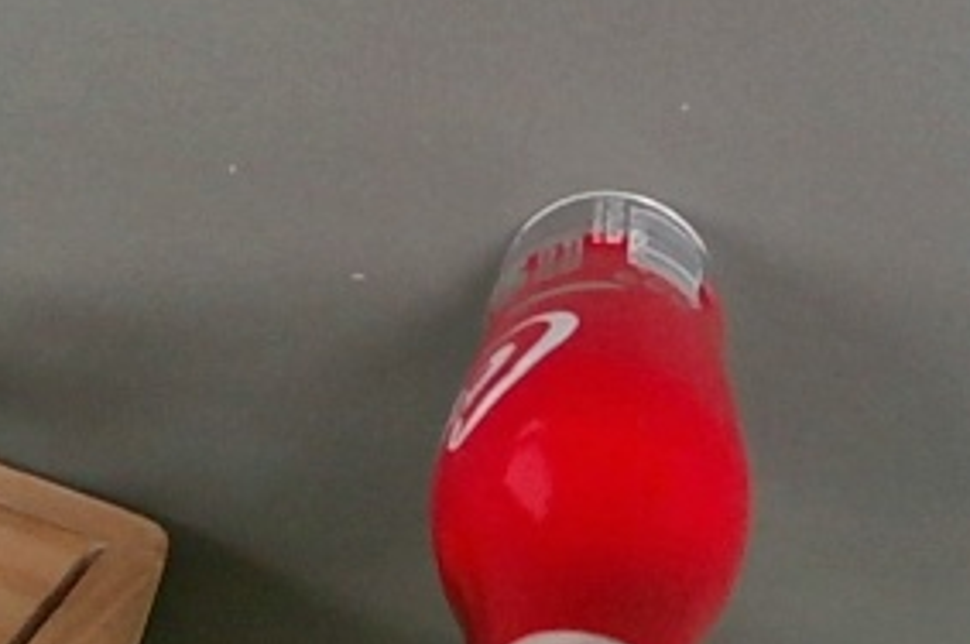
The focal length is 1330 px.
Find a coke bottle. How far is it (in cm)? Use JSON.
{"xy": [591, 549], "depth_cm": 18.1}
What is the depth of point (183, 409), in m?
0.324
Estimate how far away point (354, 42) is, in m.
0.298
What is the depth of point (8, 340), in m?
0.319
